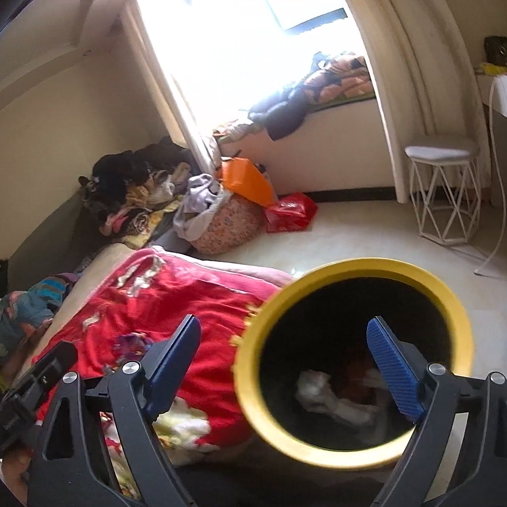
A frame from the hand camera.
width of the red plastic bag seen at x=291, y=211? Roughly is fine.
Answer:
Around 36 centimetres, I'd say.
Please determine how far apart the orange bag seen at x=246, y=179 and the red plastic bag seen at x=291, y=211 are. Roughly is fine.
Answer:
Straight line: 37 centimetres.
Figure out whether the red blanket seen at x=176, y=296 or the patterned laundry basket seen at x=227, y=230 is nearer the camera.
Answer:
The red blanket is nearer the lens.
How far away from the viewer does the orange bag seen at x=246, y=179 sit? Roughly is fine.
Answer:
That's 154 centimetres.
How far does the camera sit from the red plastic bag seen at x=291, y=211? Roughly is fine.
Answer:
Roughly 155 centimetres from the viewpoint.
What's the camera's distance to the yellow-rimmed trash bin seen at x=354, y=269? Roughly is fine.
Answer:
The depth is 33 centimetres.
